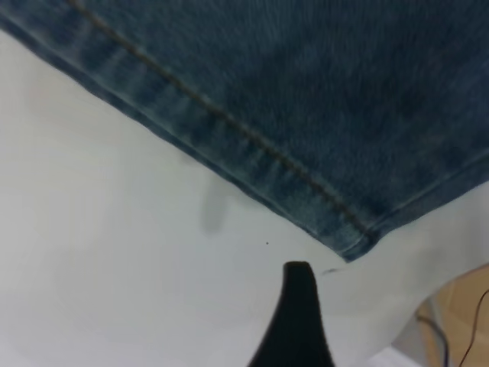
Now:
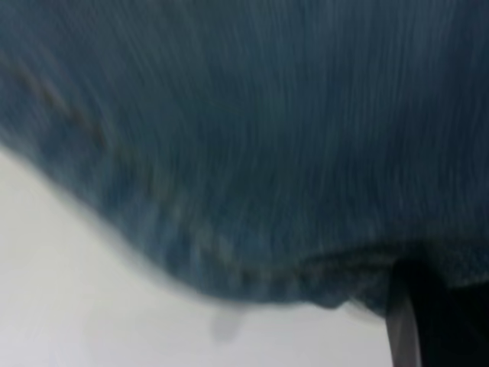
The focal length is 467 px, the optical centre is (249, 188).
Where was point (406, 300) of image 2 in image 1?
on the gripper
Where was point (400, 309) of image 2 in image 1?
on the gripper
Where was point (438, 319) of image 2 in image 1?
on the gripper
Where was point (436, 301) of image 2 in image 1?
on the gripper
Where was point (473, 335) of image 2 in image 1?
on the gripper
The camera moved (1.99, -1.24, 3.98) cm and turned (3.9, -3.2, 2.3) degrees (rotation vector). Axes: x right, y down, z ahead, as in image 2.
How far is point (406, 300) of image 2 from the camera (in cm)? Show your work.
In image 1: it moves with the camera, so can't triangulate
Estimated depth ≈ 10.6 cm
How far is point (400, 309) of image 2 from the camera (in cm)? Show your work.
In image 1: it moves with the camera, so can't triangulate
Estimated depth ≈ 10.8 cm
